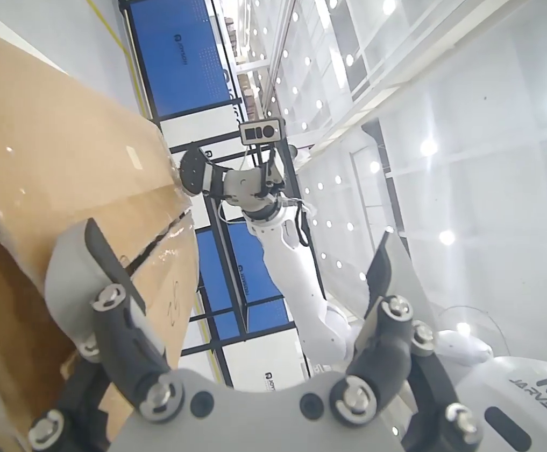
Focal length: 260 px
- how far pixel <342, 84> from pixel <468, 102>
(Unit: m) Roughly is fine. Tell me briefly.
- The segment joining pixel <342, 84> and pixel <468, 102> has a length of 2.3 meters.
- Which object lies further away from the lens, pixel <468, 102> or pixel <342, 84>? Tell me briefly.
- Ranking pixel <468, 102> and pixel <342, 84> by depth, the farther comes out as pixel <342, 84>.
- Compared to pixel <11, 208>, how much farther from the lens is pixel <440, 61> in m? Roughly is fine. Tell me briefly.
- Pixel <440, 61> is more remote from the camera than pixel <11, 208> by 3.3 meters.
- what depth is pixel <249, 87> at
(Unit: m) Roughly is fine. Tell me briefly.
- The distance from the camera to pixel <249, 87> is 6.2 meters.
